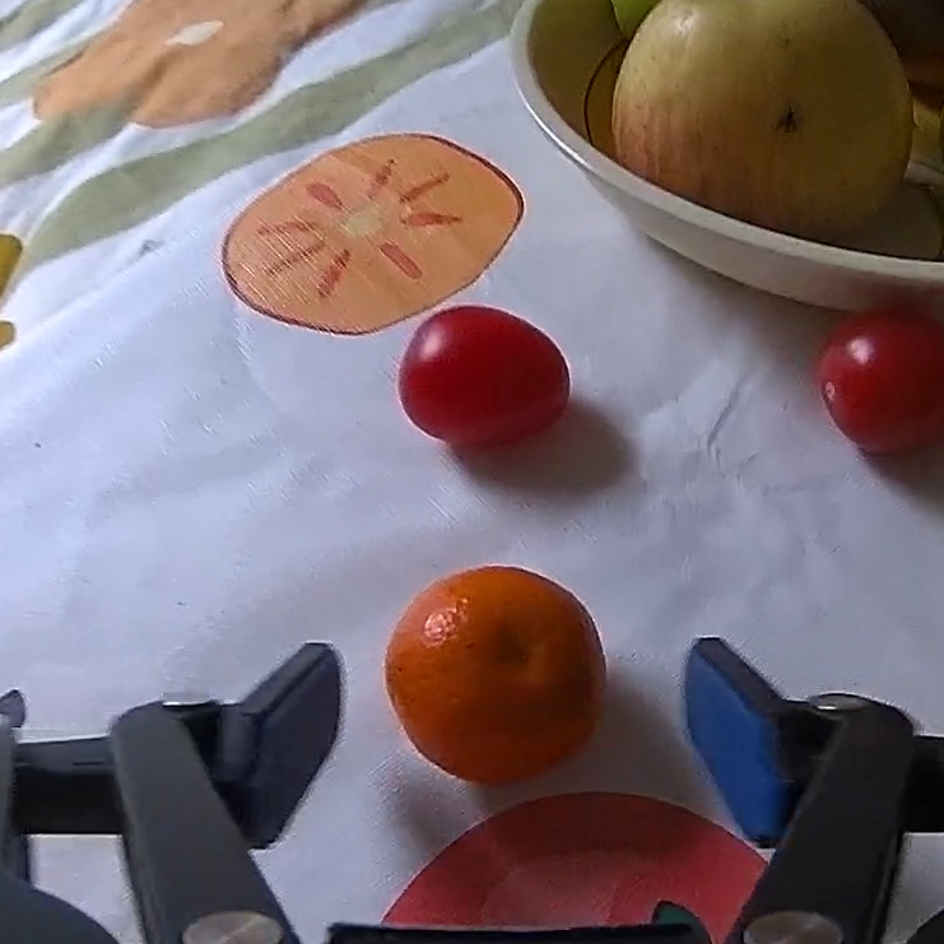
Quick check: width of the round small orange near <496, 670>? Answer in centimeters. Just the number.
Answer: 3.6
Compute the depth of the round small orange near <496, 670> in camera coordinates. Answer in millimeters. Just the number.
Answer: 147
